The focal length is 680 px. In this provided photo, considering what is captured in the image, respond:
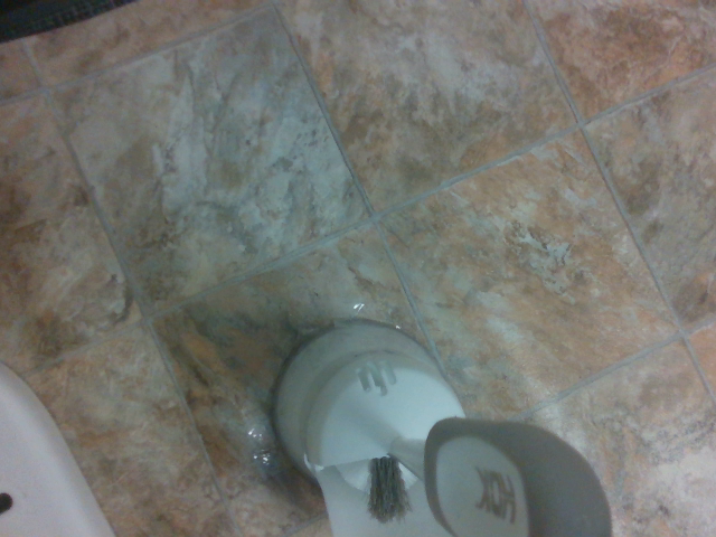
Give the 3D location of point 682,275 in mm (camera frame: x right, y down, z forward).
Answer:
(272, 12, 576)

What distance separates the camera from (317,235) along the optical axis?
21.67 inches

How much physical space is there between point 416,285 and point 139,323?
8.72 inches

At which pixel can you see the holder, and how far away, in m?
(358, 403), 0.374 m

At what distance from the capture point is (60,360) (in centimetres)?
52.1

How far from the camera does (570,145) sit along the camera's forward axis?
1.892 ft

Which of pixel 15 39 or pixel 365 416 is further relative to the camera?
pixel 15 39

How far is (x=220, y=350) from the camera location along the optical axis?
0.535 meters

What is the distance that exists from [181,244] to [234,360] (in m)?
0.101

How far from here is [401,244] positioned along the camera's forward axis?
55.6cm

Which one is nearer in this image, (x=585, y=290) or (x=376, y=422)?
(x=376, y=422)

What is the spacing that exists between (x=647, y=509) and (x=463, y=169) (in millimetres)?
314

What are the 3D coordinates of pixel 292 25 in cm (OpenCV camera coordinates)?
(-5.5, -19.4, 56.0)

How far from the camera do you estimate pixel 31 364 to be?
52.0cm

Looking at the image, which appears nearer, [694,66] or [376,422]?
[376,422]

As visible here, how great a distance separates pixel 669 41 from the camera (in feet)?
1.943

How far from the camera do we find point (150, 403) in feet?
1.727

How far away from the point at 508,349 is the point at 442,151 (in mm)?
172
